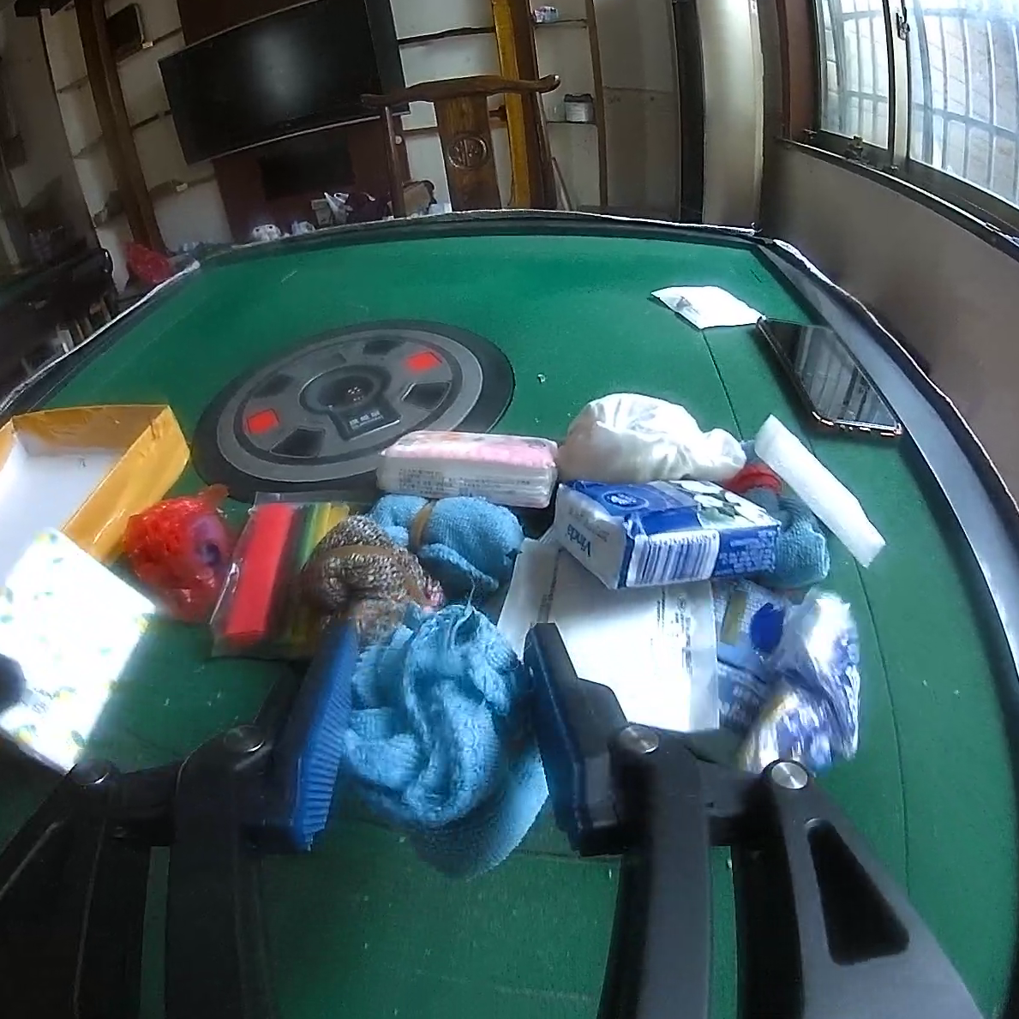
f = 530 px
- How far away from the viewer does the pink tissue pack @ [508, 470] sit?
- Relative to the camera, the pink tissue pack @ [508, 470] sits at a depth of 22.1 cm.
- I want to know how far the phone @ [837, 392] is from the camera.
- The depth of the phone @ [837, 392] is 28.0 cm.
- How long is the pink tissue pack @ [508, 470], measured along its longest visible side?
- The span of the pink tissue pack @ [508, 470] along its longest direction is 7.7 cm.
